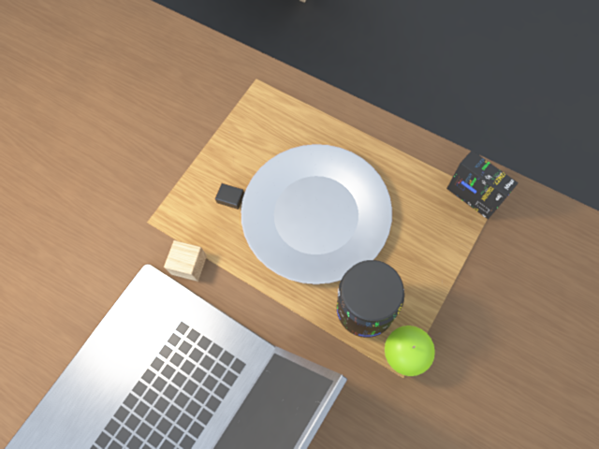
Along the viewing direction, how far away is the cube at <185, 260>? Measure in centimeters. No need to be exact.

71

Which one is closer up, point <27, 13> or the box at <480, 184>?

box at <480, 184>

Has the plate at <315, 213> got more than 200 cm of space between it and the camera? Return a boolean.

False

